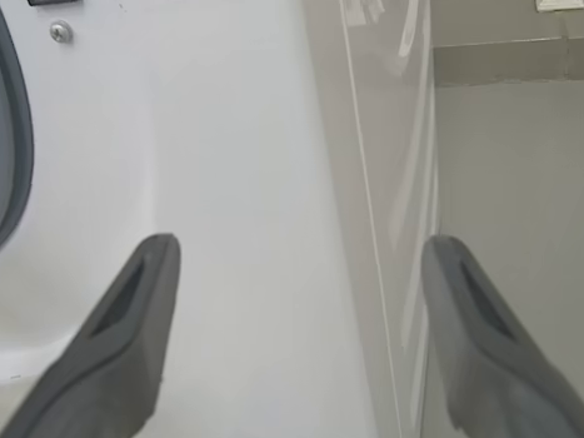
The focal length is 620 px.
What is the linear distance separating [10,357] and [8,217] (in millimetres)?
116

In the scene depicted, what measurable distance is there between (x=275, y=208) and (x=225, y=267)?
1.67 inches

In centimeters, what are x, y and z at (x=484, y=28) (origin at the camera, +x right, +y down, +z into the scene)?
(28.3, -28.1, 88.3)

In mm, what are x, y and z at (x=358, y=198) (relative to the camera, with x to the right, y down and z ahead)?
(26, -8, 248)

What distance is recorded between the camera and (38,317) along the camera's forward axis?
13.65 inches

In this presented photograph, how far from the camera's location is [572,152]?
757mm

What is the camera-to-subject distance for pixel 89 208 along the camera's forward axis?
275 mm

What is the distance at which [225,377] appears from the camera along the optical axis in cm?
30.9

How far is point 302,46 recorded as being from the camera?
0.585 feet

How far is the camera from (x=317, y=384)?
293 millimetres

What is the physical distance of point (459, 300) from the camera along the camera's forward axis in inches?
3.53

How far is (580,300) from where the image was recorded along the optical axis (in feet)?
1.949

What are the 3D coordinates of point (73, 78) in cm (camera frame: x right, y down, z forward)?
(-8.4, -5.3, 22.7)

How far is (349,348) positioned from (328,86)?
0.398ft

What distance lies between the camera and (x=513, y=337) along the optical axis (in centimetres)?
8.2

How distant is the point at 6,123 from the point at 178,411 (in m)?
0.181

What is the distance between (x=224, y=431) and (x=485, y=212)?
1.514 feet
